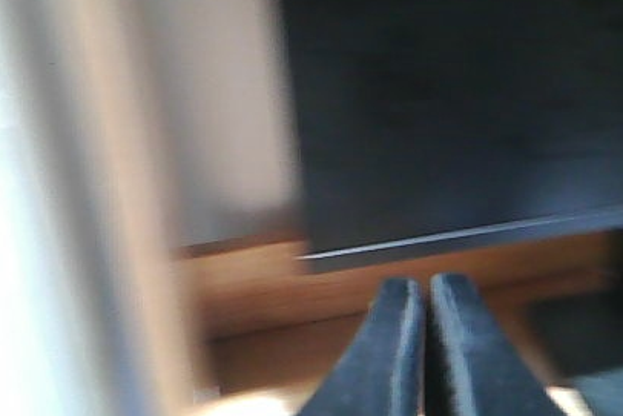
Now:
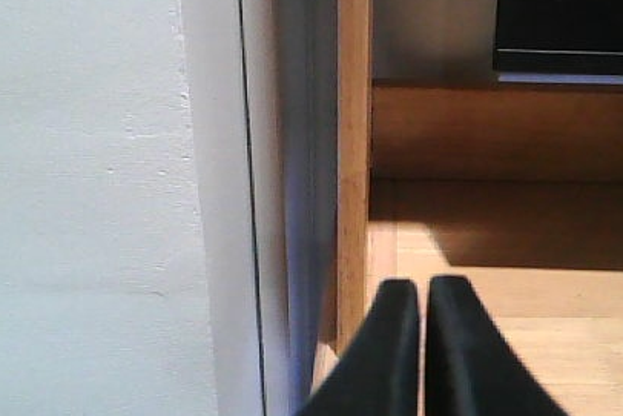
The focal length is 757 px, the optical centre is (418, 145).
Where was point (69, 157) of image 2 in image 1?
out of view
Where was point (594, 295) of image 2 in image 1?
out of view
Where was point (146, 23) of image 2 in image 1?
out of view
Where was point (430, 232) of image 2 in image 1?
[271, 404]
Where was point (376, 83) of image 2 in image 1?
[194, 250]
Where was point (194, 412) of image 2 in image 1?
out of view
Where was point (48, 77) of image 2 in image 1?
out of view
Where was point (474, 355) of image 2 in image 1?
on the gripper
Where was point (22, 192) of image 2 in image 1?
out of view
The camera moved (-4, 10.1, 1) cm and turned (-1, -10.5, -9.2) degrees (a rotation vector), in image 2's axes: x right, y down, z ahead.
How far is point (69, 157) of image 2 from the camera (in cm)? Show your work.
Match in image 1: out of view, so can't triangulate
Estimated depth ≈ 33.4 cm
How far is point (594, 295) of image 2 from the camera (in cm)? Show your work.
Match in image 1: out of view, so can't triangulate
Estimated depth ≈ 48.9 cm
